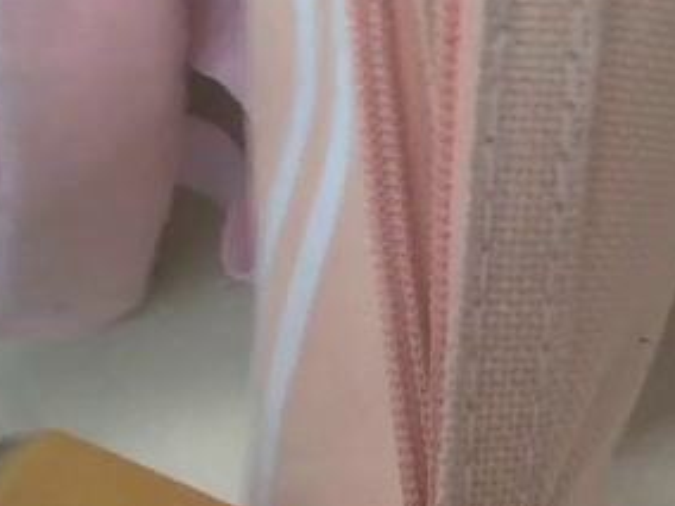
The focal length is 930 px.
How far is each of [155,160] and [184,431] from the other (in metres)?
0.10

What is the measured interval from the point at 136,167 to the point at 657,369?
13.1 centimetres

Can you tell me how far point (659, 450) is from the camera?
0.16 metres

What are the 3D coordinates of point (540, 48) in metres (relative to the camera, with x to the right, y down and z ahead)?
(0.016, -0.016, 0.072)

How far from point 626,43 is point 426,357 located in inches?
1.23

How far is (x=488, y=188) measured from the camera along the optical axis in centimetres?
7.4

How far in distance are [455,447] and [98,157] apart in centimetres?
16.3

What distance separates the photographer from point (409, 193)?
85 millimetres

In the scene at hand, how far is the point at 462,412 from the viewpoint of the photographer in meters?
0.08

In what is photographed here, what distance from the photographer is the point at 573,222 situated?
75mm

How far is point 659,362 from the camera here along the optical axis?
0.518 ft

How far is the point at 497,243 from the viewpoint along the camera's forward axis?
2.95 inches

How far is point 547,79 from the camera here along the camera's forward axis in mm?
72

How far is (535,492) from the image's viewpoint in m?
0.08

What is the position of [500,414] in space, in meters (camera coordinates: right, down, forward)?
(0.014, 0.014, 0.078)

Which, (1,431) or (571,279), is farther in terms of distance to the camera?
(1,431)

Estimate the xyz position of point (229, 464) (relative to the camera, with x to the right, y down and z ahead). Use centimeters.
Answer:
(-3.2, 6.4, 28.2)
